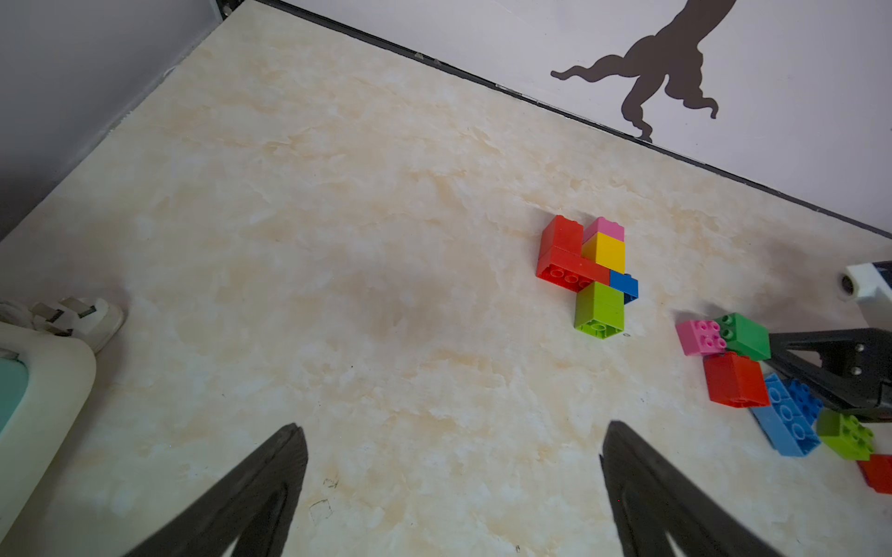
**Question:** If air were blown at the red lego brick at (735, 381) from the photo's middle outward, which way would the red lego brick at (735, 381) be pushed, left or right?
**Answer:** right

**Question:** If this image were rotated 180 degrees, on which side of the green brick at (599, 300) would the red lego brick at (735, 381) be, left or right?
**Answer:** left

